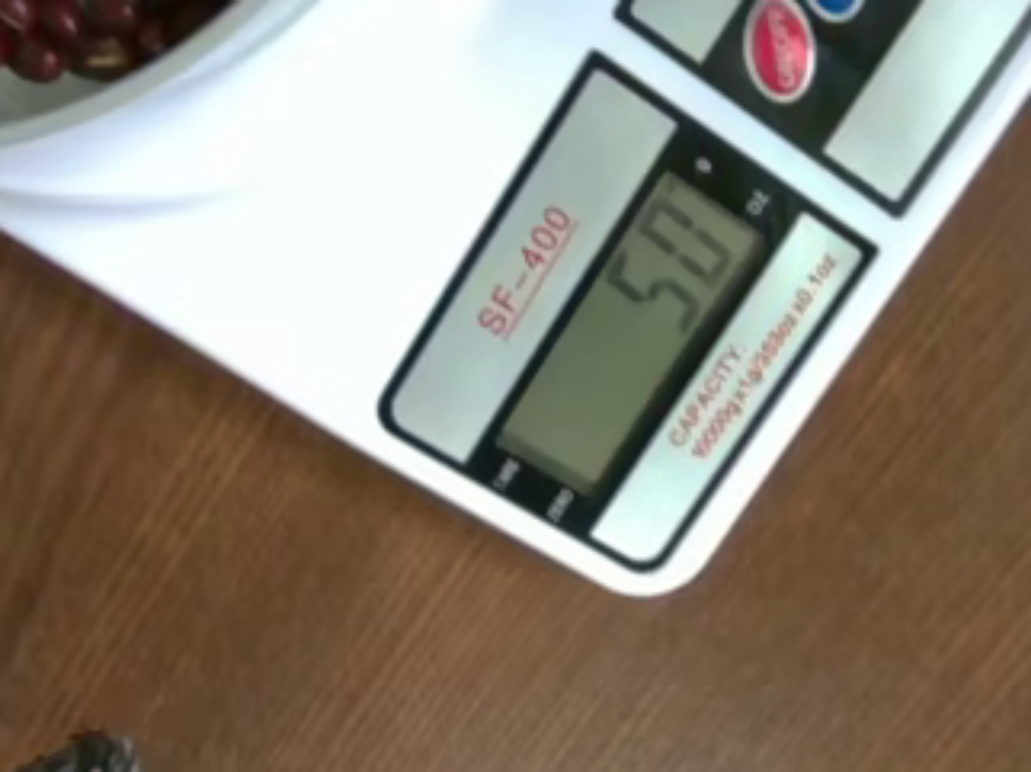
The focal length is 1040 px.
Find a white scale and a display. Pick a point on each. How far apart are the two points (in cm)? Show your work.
White scale: pixel (552, 261), depth ≈ 16.6 cm
Display: pixel (680, 267), depth ≈ 16.9 cm
Difference across the image ≈ 2.0 cm
Depth difference = 16.9 - 16.6 = 0.3 cm
Total distance = sqrt(difference across the image^2 + depth difference^2) = sqrt(2.0^2 + 0.3^2) = 2.0 cm
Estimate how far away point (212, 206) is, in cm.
16.0
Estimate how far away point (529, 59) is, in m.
0.157
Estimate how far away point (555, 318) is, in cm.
16.9
